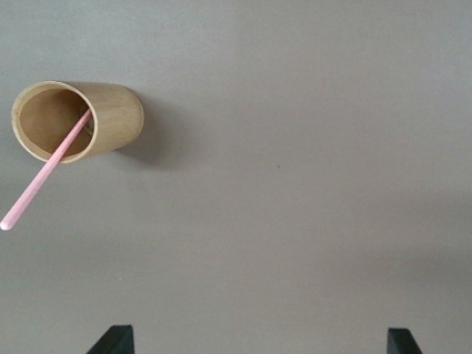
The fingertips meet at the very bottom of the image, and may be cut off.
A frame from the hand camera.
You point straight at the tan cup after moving 24.6 cm left and 10.3 cm up.
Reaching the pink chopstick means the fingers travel 21.9 cm left, 0.9 cm up and 19.3 cm forward.
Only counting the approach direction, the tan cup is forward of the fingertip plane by 30.4 cm.
